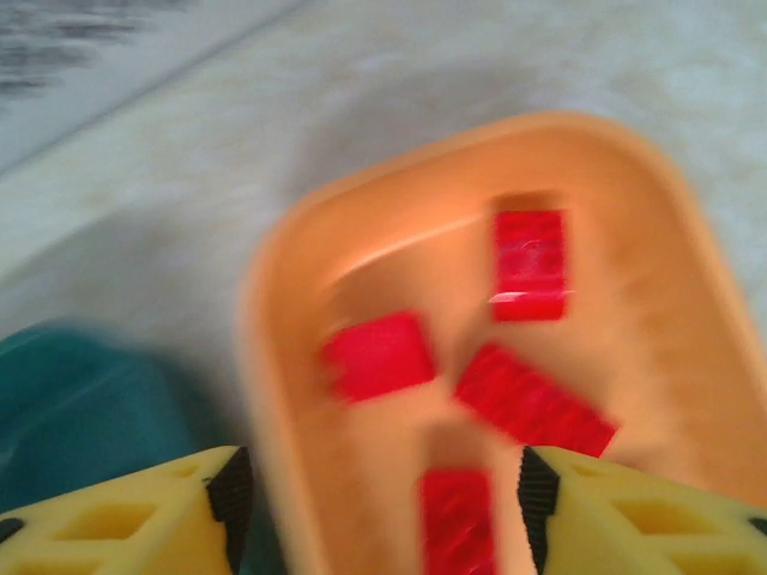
Q1. Turn the picture a full 360 degrees. Is the red lego located at x=512, y=395 now to the right or left of the small red plastic brick located at x=379, y=356?
A1. right

Q2. If the small red plastic brick located at x=379, y=356 got shoved away from the red lego located at x=512, y=395, would it move to the right from the camera's view?
A2. no

